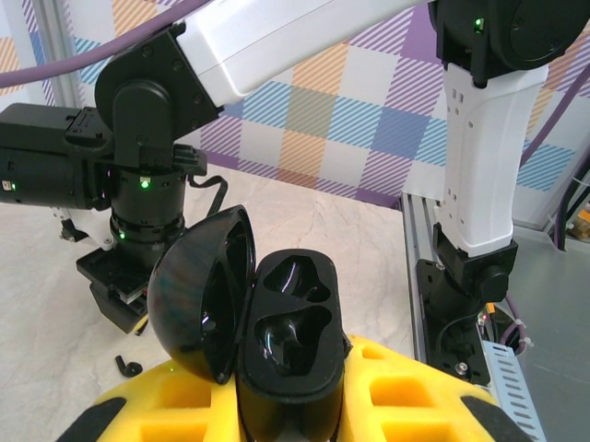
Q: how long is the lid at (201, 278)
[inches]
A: ~1.3 inches
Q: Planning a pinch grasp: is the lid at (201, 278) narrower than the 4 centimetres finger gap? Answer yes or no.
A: Yes
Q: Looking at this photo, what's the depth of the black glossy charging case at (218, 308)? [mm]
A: ~72 millimetres
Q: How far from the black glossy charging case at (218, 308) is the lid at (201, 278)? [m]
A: ~0.007 metres
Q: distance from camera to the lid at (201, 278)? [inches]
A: ~2.8 inches
